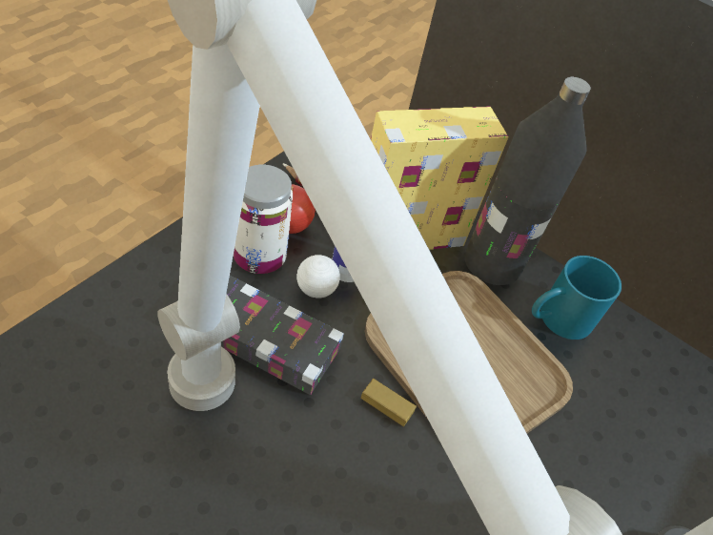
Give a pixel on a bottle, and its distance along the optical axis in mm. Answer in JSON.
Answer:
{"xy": [529, 186], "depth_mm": 814}

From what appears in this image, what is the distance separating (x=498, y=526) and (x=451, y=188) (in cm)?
58.9

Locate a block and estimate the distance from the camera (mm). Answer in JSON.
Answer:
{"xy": [388, 401], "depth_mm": 790}

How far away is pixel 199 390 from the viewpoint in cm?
74.3

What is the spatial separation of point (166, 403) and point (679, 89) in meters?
0.89

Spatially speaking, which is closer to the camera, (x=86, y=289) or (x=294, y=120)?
(x=294, y=120)

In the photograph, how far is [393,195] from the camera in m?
0.35

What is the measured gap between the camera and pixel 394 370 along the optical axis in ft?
2.71

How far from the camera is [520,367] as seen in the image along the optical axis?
0.87 meters

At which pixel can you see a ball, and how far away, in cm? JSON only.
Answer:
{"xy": [318, 276], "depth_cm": 85.2}

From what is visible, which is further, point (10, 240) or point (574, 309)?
point (10, 240)

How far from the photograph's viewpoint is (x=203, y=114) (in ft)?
1.37

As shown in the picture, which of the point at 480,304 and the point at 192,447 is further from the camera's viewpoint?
the point at 480,304

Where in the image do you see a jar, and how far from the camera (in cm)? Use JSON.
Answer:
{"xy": [264, 220], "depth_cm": 81.9}

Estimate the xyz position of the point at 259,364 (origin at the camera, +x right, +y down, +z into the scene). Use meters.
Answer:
(-0.117, 0.117, 0.806)

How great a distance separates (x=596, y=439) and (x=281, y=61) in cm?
66.5

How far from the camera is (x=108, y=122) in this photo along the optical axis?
2140 mm

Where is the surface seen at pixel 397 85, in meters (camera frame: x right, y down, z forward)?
(0.153, -0.686, 2.512)

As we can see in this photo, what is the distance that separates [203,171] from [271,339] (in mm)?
369

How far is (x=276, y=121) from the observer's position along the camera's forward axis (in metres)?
0.35

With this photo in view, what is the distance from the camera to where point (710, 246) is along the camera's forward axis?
3.773ft
